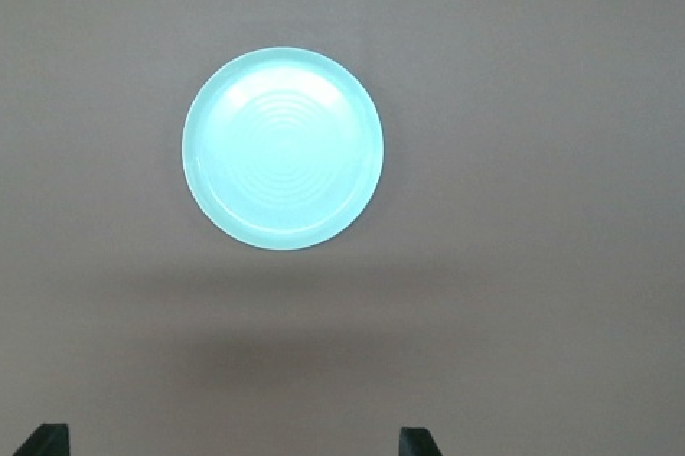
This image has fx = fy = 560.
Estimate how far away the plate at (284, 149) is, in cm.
51.8
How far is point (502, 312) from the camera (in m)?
0.541
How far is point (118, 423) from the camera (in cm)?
56.6
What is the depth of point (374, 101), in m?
0.521
